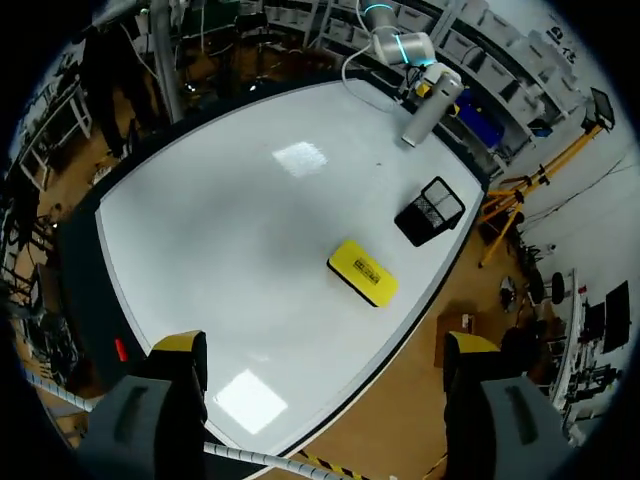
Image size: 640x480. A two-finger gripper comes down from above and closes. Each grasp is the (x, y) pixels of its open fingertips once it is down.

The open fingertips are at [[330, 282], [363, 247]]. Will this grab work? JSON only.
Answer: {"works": true}

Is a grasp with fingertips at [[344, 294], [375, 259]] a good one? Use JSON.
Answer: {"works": true}

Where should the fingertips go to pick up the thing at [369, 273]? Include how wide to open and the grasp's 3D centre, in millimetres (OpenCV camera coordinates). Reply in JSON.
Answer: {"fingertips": [[348, 301], [383, 263]], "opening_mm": 88, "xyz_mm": [65, 57, 319]}

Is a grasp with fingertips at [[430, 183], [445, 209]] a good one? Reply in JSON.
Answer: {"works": false, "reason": "slips"}

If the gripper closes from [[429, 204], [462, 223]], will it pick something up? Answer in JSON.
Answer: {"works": true}

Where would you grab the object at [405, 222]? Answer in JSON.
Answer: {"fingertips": [[411, 196], [441, 235]]}

